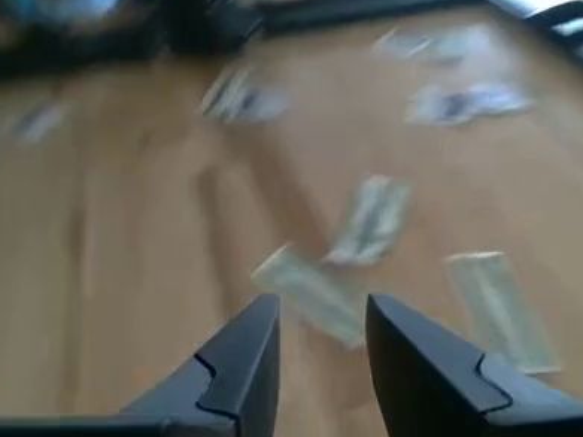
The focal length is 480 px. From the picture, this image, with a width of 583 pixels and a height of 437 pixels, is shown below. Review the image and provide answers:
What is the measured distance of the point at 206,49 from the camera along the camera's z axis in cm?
55.8

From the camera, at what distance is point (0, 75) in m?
0.531

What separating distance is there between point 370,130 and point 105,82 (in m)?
0.295

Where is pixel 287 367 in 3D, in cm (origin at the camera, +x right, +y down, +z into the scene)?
(-0.3, 8.6, 27.9)

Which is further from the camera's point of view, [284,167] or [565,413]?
[284,167]

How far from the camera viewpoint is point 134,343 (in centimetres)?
29.4

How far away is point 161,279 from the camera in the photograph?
0.329 m

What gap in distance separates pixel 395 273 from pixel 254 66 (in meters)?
0.312

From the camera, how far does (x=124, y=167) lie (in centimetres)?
41.9

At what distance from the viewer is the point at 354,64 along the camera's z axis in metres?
0.528

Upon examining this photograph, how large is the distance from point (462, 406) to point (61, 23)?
0.585m

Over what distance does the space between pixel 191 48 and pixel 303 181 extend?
10.36 inches

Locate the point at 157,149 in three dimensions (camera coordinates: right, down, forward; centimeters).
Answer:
(-12.0, -6.1, 43.4)

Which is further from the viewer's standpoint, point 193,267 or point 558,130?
point 558,130

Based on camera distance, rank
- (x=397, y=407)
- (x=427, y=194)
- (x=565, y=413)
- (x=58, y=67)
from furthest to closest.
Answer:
(x=58, y=67), (x=427, y=194), (x=397, y=407), (x=565, y=413)

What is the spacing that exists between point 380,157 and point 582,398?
0.750ft

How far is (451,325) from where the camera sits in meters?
0.294

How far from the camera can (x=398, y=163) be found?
40.7 centimetres

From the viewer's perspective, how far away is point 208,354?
74 millimetres

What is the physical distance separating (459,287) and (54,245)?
11.39 inches

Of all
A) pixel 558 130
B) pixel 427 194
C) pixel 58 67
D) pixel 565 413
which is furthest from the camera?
pixel 58 67

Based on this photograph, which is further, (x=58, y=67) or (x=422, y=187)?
(x=58, y=67)

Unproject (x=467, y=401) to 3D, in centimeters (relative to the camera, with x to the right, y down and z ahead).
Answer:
(2.2, 2.3, 6.2)
